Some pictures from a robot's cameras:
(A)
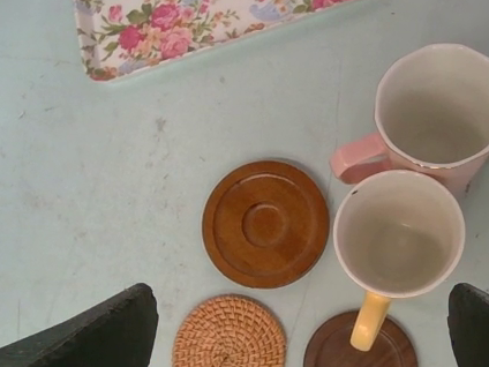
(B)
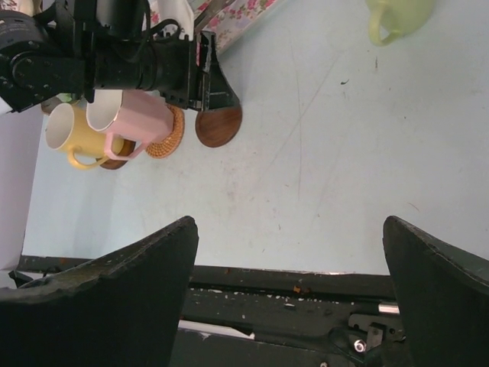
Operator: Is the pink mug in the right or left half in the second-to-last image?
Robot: right
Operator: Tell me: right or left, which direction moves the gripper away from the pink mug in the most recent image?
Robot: right
